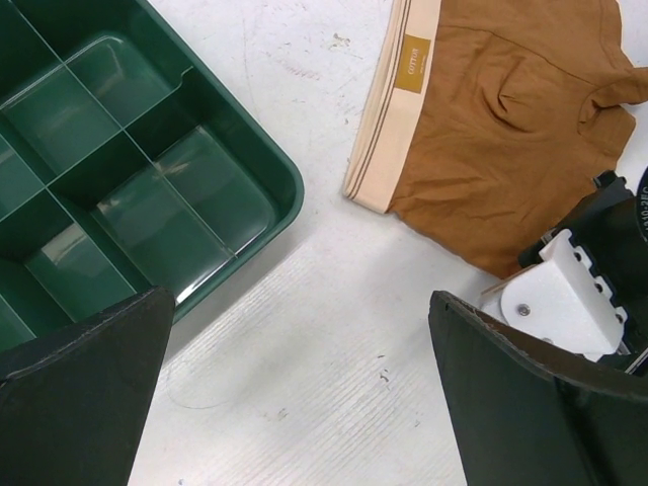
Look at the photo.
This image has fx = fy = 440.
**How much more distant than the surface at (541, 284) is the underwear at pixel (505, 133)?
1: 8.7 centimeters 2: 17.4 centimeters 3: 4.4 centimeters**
2

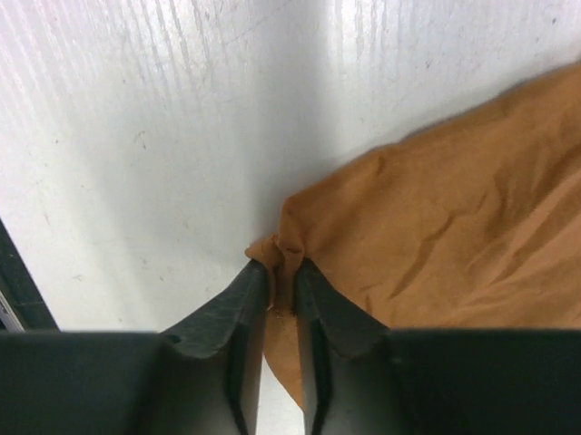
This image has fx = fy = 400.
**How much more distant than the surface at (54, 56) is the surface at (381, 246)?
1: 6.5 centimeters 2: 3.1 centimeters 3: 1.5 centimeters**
2

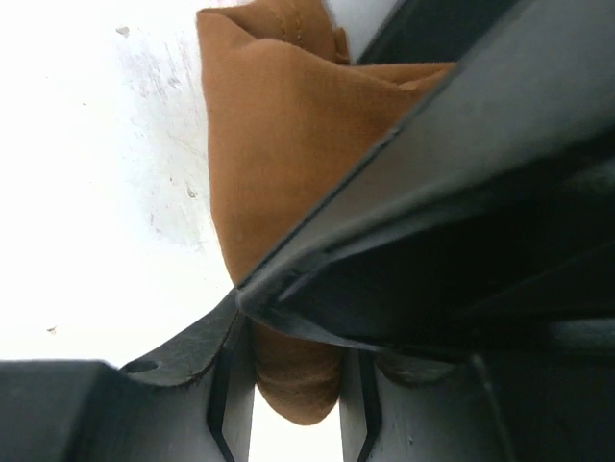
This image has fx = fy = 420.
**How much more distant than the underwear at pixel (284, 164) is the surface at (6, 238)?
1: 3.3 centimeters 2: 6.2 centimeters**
2

